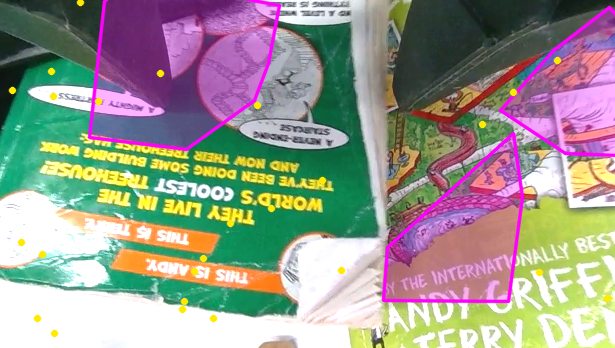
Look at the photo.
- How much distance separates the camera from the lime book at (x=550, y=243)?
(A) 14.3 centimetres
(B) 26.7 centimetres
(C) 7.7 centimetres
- A
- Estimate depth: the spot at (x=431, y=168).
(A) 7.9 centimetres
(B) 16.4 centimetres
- B
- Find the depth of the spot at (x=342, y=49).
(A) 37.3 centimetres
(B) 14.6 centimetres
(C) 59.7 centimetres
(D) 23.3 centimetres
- B
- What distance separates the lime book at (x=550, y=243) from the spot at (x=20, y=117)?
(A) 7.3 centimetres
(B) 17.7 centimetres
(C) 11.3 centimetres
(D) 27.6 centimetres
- B
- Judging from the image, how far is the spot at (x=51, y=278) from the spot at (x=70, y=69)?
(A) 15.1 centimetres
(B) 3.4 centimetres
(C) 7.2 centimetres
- C
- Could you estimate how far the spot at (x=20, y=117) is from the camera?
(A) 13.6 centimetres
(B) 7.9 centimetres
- A
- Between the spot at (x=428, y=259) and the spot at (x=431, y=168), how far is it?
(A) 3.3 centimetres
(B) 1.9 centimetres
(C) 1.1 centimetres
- A
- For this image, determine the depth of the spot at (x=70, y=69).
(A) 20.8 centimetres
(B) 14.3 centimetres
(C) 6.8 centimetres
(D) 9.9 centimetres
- B
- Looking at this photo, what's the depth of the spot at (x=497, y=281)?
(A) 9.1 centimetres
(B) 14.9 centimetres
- B
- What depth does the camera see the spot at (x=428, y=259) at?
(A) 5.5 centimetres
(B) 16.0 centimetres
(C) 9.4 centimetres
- B
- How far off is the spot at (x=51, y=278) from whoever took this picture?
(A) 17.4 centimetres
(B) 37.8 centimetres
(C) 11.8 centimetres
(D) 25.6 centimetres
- C
